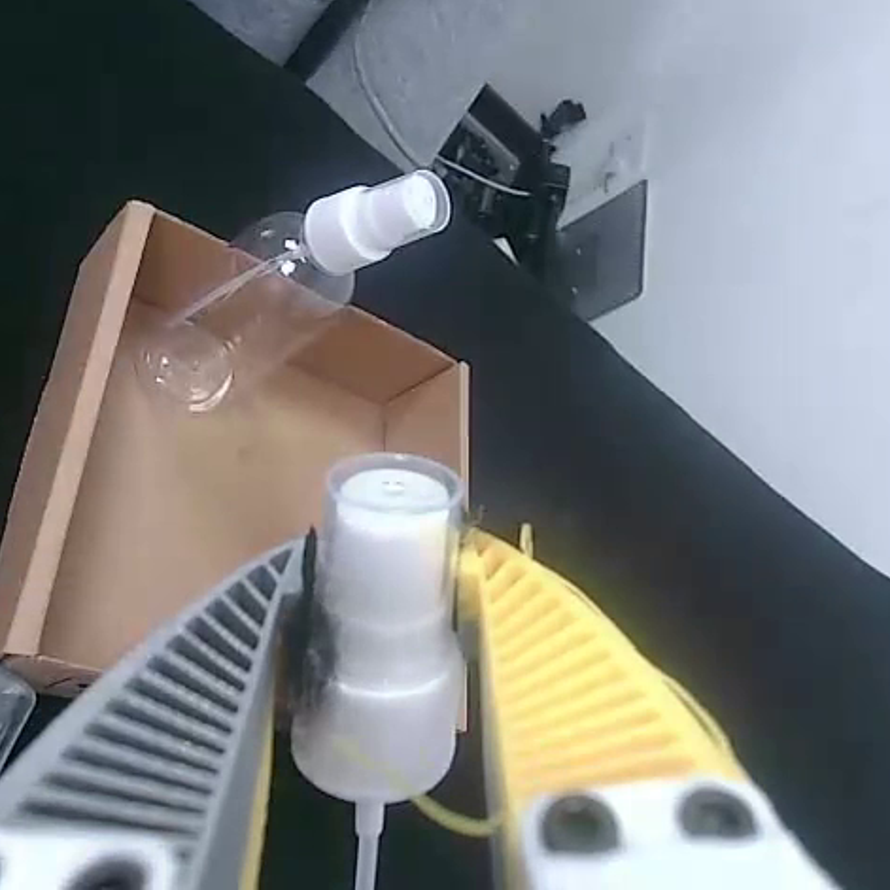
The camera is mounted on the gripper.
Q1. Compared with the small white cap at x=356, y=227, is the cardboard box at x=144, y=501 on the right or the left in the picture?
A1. left

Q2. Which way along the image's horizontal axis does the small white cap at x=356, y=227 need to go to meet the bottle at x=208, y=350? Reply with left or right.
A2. left

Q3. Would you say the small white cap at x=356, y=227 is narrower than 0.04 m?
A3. yes

